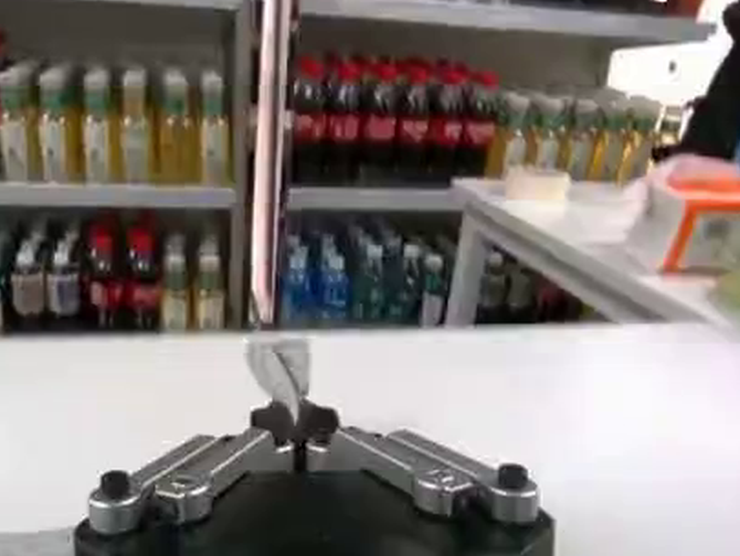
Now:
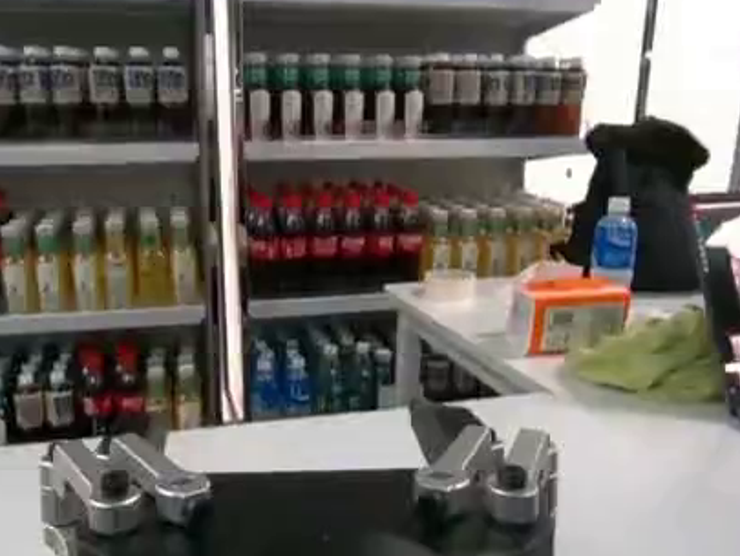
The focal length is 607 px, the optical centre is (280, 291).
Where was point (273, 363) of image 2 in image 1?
[307, 261]
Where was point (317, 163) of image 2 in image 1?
[380, 25]
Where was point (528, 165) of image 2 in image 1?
[618, 55]
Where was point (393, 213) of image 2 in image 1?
[465, 95]
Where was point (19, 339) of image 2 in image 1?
[18, 211]
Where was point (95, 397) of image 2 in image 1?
[104, 285]
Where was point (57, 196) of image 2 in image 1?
[65, 45]
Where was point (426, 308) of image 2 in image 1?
[514, 210]
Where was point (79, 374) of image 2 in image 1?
[86, 257]
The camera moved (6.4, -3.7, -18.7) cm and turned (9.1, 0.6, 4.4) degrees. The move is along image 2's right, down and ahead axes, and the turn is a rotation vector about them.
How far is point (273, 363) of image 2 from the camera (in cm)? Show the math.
Match in image 1: (307, 261)
Lens distortion: small
Without the rotation = (307, 261) rotated by (-9.1, -0.6, -4.4) degrees = (302, 356)
Parallax in x = 302 - 273 = 29 px
Pixels from centre = 302 - 280 = 22 px
Depth = (focal length * move right - pixels from centre * move ahead) / parallax = (607 * 6.4 - 22 * (-18.7)) / 29 = (3884.8 - (-411.4)) / 29 = 4296.2 / 29 = 148.1 cm
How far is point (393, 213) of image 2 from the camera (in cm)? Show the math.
Match in image 1: (465, 95)
Lens distortion: small
Without the rotation = (465, 95) rotated by (-9.1, -0.6, -4.4) degrees = (440, 185)
Parallax in x = 440 - 393 = 47 px
Pixels from centre = 440 - 280 = 160 px
Depth = (focal length * move right - pixels from centre * move ahead) / parallax = (607 * 6.4 - 160 * (-18.7)) / 47 = (3884.8 - (-2992)) / 47 = 6876.8 / 47 = 146.3 cm
